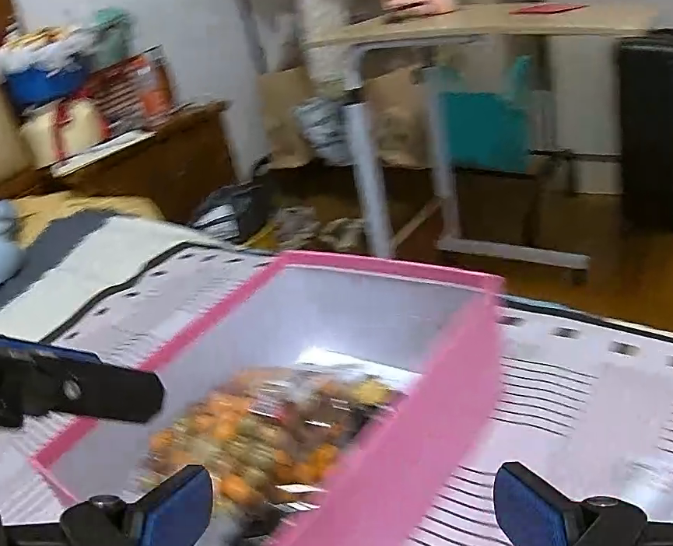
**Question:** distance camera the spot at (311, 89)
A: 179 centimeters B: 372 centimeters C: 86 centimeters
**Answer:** A: 179 centimeters

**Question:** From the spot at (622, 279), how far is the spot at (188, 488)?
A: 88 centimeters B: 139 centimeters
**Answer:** B: 139 centimeters

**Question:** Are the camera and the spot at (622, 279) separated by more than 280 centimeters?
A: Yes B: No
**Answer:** B: No

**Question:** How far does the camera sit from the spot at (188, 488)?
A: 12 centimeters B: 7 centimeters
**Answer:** A: 12 centimeters

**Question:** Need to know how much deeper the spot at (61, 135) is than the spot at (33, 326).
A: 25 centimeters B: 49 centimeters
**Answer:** B: 49 centimeters

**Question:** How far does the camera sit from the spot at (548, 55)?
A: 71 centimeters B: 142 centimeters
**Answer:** B: 142 centimeters

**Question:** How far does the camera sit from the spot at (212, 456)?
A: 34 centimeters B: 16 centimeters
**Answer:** A: 34 centimeters

